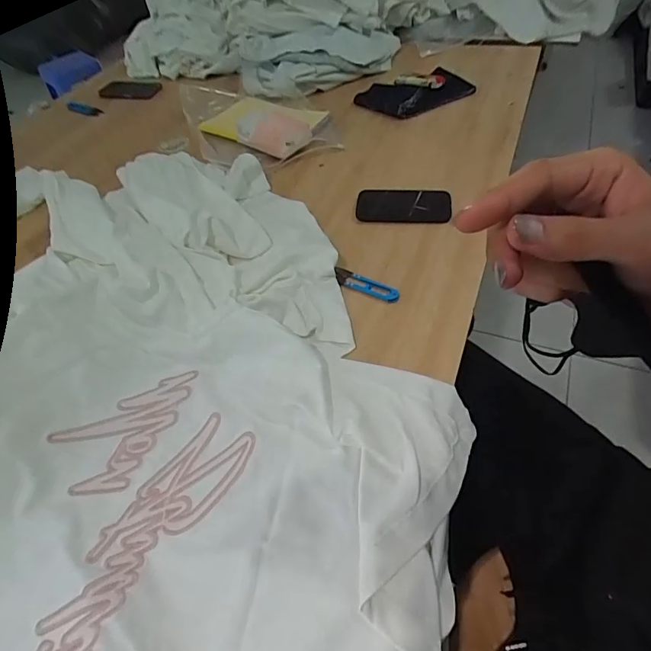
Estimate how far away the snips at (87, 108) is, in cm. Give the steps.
Edges: (67, 102), (103, 113)
True span ≈ 10.2 cm
Span in pixels = √((103 − 67)² + (113 − 102)²) = 38 px
Focal length ≈ 430 px
Depth = focal length × true span ÷ span in pixels = 430 × 10.2 ÷ 38 = 115.4 cm
